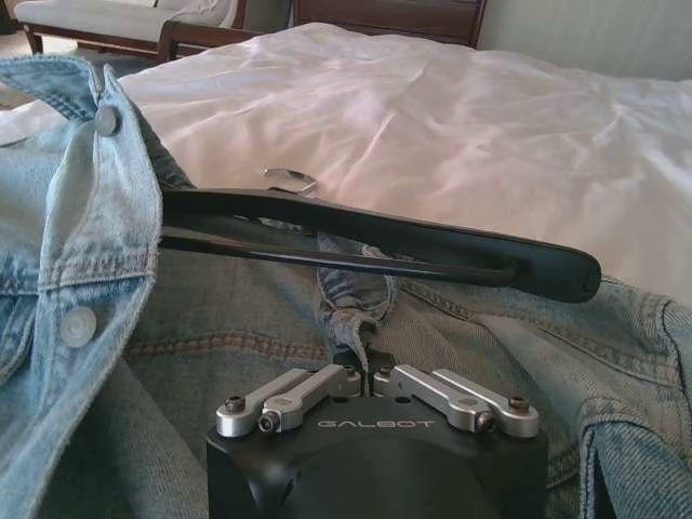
Need the closer of pixel (100, 35) and pixel (104, 205) to the camera.
=> pixel (104, 205)
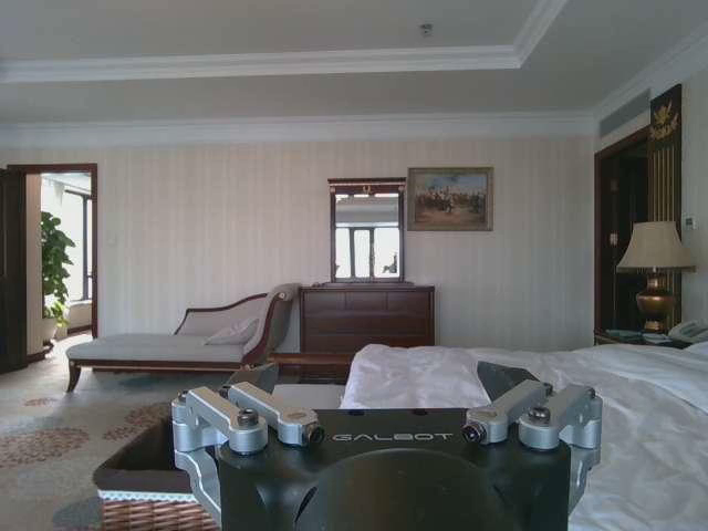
Need the closer of pixel (188, 172) and pixel (685, 308) to the camera.
=> pixel (685, 308)
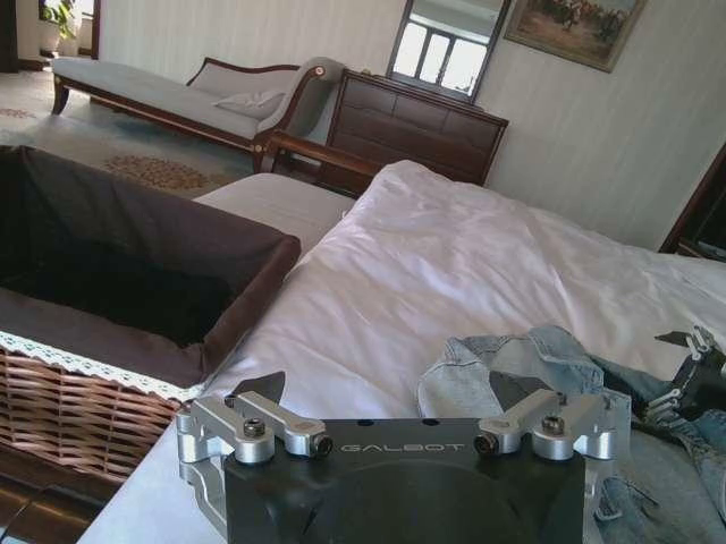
Need the closer of pixel (453, 81) and pixel (94, 382) to the camera.
=> pixel (94, 382)
